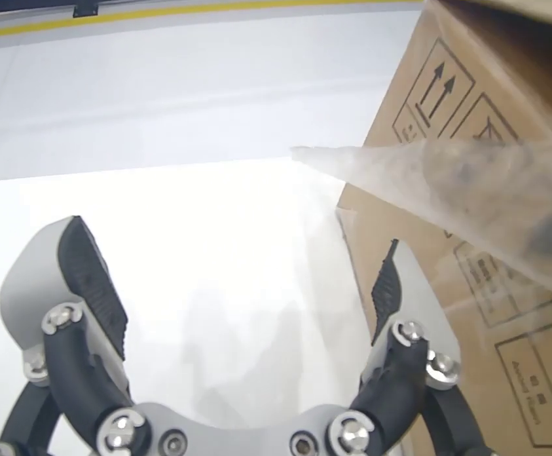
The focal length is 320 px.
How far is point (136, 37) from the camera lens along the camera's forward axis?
146.6 cm

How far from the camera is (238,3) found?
5.687ft

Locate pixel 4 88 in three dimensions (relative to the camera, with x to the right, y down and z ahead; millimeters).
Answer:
(-1189, -616, 1185)

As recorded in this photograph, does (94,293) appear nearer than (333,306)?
Yes

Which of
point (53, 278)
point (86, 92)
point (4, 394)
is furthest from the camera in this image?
point (86, 92)

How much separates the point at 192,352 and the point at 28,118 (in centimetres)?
140.0

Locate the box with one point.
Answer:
(531, 378)

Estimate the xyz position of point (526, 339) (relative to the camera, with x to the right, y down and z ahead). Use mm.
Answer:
(85, 38, 111)

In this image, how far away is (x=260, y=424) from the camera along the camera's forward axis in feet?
0.606

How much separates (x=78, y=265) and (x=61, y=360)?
3.2 centimetres

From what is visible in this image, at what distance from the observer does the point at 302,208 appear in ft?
0.886

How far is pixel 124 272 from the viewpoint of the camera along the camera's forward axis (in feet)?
0.728

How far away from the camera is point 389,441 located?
0.066m

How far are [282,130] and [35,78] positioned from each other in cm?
114.1

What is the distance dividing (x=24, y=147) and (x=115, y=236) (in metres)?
1.176

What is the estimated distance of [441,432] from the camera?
0.265 ft

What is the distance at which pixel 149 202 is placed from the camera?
10.08 inches

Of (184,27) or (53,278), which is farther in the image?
(184,27)
